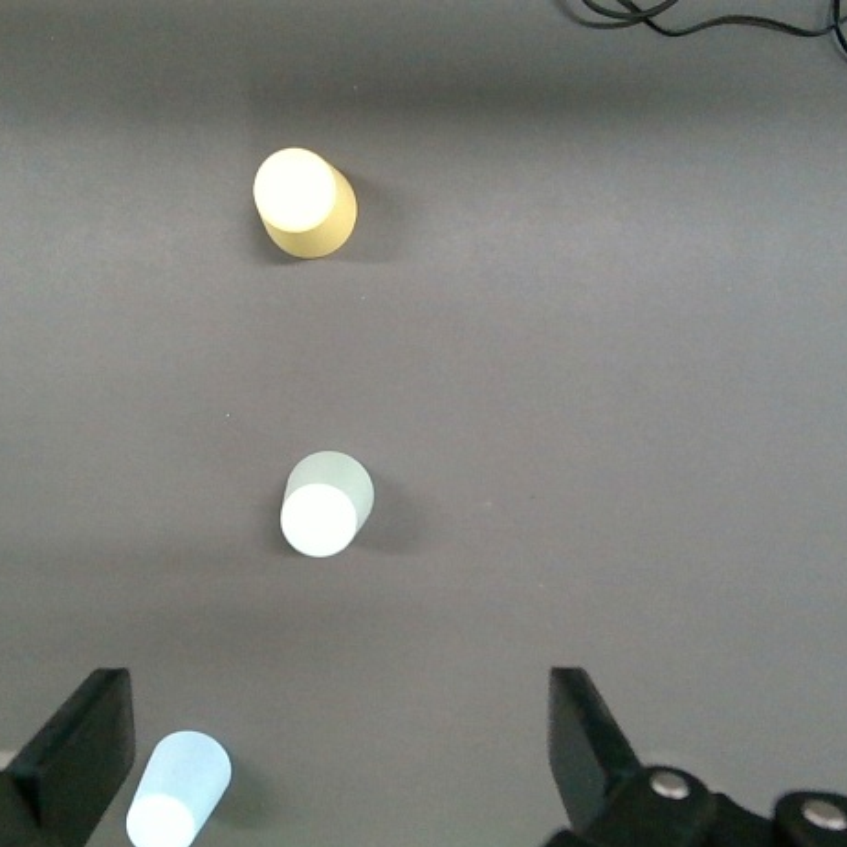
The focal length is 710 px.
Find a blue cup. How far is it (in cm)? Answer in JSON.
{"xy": [176, 796], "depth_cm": 57.8}
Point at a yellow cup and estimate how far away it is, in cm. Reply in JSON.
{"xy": [301, 200], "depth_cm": 48.8}
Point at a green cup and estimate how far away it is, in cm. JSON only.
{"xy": [325, 505], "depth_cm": 51.7}
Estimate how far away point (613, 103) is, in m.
0.55
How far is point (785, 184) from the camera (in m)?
0.56
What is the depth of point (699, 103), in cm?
55.1
